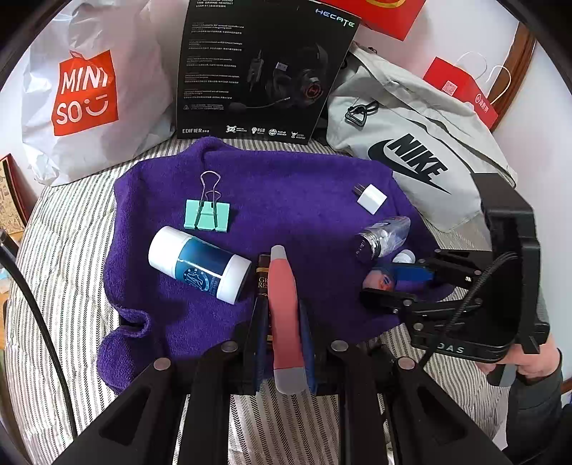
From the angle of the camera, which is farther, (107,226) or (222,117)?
(222,117)

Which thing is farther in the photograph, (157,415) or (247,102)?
(247,102)

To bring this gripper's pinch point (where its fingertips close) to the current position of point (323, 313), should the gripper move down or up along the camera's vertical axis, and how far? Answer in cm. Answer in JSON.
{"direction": "down", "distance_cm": 2.2}

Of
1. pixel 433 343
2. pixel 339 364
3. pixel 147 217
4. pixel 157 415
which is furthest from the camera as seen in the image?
pixel 147 217

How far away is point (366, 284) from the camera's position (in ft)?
0.63

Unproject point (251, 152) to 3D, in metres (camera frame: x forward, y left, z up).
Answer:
(0.225, 0.035, 0.106)

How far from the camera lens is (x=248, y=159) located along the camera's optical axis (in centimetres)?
22.6

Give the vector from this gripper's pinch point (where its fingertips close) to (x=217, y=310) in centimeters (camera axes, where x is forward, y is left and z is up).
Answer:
(3.2, 5.1, -1.4)

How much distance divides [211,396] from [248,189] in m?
0.21

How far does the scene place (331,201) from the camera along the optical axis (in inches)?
10.34

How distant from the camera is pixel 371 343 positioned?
0.592 ft

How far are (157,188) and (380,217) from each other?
0.890ft

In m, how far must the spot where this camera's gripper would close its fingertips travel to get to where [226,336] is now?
0.06

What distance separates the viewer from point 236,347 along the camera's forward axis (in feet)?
0.25

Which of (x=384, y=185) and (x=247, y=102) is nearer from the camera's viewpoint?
(x=247, y=102)

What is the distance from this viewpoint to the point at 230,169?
223mm

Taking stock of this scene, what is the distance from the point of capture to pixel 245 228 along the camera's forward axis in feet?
0.69

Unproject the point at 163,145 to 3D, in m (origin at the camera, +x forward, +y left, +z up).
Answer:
(0.254, 0.170, 0.146)

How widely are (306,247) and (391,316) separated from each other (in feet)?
0.36

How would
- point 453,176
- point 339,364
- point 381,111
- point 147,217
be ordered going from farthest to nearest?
1. point 381,111
2. point 453,176
3. point 147,217
4. point 339,364

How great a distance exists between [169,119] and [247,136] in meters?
0.12

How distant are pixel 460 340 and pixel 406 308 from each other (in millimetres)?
52

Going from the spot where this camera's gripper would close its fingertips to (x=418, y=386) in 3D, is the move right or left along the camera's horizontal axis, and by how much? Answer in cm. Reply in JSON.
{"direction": "right", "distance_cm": 4.4}

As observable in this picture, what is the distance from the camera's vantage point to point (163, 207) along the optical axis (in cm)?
19.0

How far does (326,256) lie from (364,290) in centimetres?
5.2

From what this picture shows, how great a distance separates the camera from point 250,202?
0.749ft

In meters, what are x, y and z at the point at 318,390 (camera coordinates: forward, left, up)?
(0.063, -0.012, -0.048)
